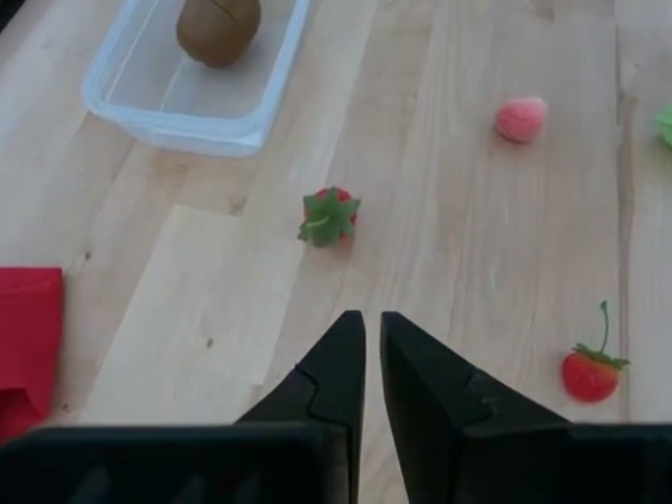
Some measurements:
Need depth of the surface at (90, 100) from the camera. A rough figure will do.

Looks like 0.27 m.

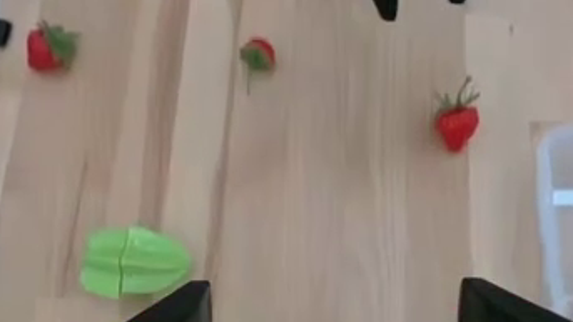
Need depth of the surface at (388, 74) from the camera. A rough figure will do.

Looks like 0.45 m.

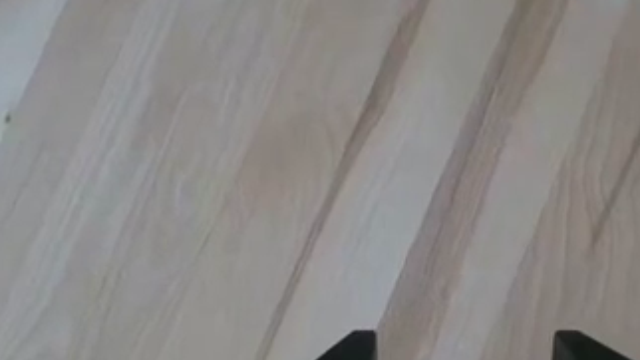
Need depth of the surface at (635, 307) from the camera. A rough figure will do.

Looks like 0.24 m.

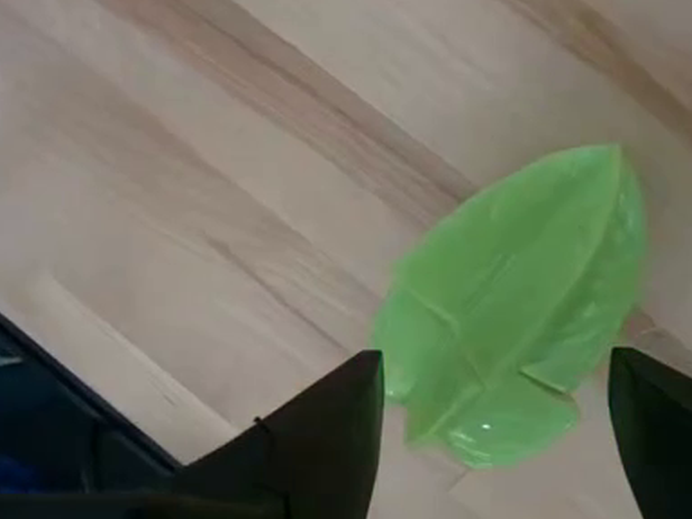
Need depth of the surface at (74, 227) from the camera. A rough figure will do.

Looks like 0.23 m.

